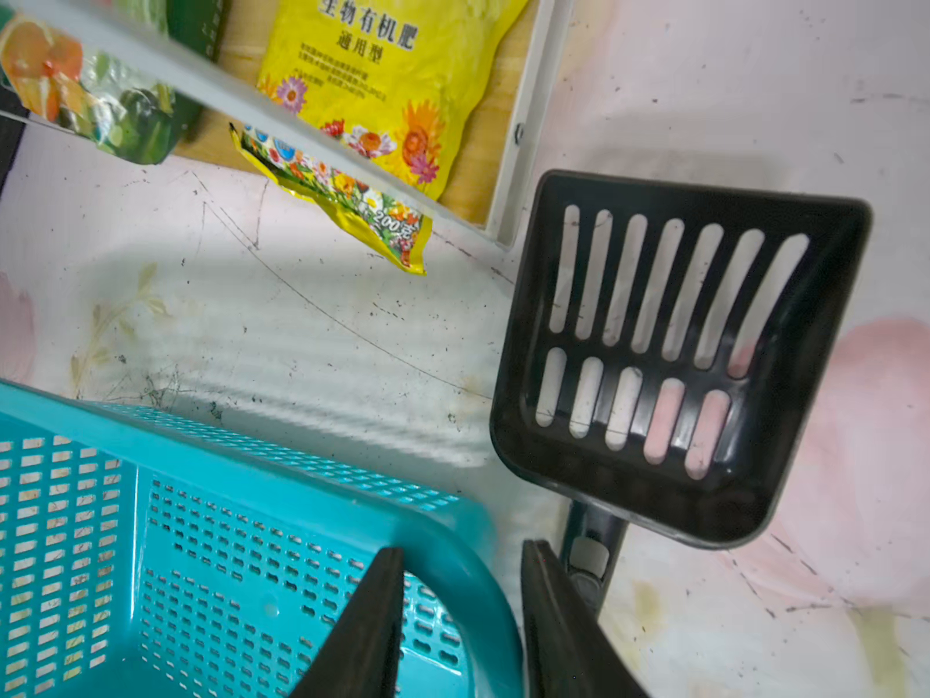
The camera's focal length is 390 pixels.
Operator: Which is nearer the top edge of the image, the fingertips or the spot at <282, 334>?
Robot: The spot at <282, 334>.
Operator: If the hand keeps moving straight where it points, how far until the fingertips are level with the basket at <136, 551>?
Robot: 0.123 m.
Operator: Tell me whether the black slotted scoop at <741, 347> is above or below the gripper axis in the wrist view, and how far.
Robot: 0.020 m up.
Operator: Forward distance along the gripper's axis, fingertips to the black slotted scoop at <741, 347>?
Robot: 0.070 m.
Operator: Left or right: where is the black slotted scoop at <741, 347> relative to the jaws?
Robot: Right.
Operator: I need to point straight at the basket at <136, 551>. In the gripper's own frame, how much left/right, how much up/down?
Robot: 0.232 m left; 0.162 m down.
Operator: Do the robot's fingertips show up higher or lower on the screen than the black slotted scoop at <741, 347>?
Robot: Lower.
